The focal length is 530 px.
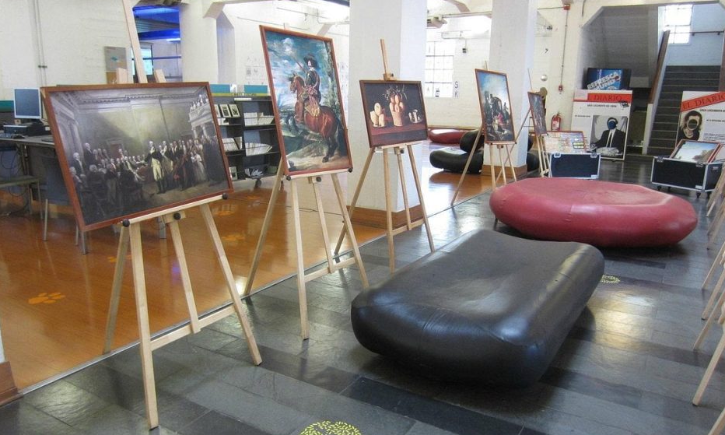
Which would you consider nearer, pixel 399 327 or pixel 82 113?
pixel 82 113

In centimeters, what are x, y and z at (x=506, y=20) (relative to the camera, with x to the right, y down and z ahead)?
(217, -296, 788)

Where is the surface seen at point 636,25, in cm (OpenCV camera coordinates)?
(664, -465, 1269)

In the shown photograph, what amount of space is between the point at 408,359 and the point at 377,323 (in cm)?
21

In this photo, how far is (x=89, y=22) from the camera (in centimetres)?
923

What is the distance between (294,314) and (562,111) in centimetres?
1066

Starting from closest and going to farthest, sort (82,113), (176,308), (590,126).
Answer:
1. (82,113)
2. (176,308)
3. (590,126)

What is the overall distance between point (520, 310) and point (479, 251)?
0.88 m

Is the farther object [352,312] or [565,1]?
[565,1]

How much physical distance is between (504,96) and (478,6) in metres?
8.11

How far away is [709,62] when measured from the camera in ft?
45.2

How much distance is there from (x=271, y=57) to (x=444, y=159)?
6.04m

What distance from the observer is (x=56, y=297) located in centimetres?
331

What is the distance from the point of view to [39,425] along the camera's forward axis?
2043 mm

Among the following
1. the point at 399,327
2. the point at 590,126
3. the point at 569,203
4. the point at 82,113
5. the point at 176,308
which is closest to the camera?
the point at 82,113

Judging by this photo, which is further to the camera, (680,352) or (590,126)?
(590,126)

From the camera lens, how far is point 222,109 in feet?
21.0

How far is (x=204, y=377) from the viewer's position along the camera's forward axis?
2.40 meters

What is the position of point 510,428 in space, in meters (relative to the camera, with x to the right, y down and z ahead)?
(0.58, 0.82, 2.05)

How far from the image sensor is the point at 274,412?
2.14 m

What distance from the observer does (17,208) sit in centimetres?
576

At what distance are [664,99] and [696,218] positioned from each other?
388 inches

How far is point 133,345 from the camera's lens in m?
2.66
